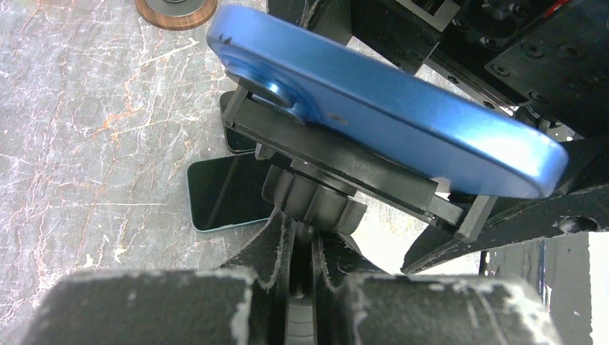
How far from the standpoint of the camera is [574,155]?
0.095 m

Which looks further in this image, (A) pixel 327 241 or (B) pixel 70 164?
(B) pixel 70 164

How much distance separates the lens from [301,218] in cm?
10.1

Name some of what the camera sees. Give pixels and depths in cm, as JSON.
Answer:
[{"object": "table", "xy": [86, 144], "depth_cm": 30.0}, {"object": "phone", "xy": [402, 122], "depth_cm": 6.0}, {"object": "stand", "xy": [345, 162], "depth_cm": 9.3}]

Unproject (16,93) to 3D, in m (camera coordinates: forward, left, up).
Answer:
(0.308, 0.293, 0.080)

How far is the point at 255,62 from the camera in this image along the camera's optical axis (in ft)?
0.206

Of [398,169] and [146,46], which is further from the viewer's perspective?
[146,46]

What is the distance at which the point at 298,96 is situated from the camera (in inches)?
2.86

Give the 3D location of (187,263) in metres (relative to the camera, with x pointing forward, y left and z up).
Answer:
(0.276, 0.109, -0.080)

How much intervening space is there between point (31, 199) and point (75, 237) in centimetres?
5.5

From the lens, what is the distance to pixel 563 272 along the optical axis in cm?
32.1

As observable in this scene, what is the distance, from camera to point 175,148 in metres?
0.311

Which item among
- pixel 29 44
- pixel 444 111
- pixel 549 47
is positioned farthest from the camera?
pixel 29 44

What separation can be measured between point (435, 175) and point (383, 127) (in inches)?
1.16

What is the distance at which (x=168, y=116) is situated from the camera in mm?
322

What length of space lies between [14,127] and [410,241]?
402 mm

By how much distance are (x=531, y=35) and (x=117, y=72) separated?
372 mm

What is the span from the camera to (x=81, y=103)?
0.314m
